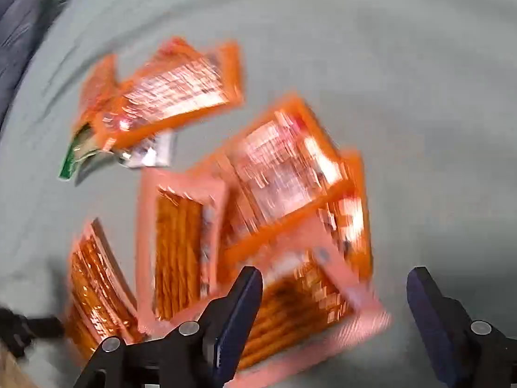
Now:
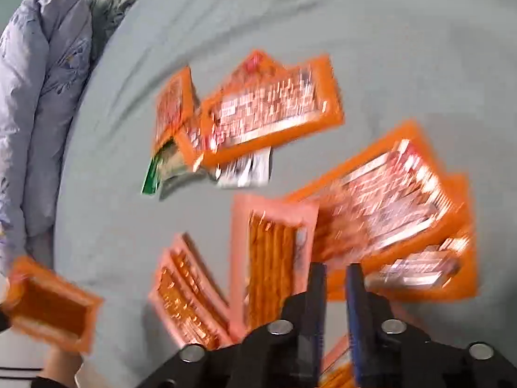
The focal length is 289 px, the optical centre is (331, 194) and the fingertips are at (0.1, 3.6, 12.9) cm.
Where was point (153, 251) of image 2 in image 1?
[66, 238]
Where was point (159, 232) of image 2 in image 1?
[72, 218]
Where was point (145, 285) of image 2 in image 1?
[60, 272]
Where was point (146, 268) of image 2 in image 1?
[59, 255]
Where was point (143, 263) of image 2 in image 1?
[57, 250]
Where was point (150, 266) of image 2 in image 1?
[63, 253]
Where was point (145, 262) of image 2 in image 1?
[58, 249]
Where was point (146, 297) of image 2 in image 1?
[56, 287]
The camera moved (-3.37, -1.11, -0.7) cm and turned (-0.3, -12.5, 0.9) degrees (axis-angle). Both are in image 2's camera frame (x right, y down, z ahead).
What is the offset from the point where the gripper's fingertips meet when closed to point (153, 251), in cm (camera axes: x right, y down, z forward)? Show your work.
In image 1: (66, 238)
Lens distortion: too large to triangulate
Estimated depth ≈ 23.3 cm
Right of the camera ≈ -16.9 cm
Down from the camera ≈ 5.5 cm
Offset = (right, down, depth) - fingertips = (-16.9, 5.5, 23.3) - (0.1, 3.6, 12.9) = (-17.0, 1.9, 10.4) cm
Is that point where the fingertips would close? no
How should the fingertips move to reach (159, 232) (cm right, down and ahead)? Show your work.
In image 1: (72, 218)
Lens distortion: too large to triangulate
Estimated depth ≈ 23.8 cm
Right of the camera ≈ -16.4 cm
Down from the camera ≈ 3.7 cm
Offset = (right, down, depth) - fingertips = (-16.4, 3.7, 23.8) - (0.1, 3.6, 12.9) = (-16.5, 0.1, 10.9) cm
Is that point where the fingertips would close? no
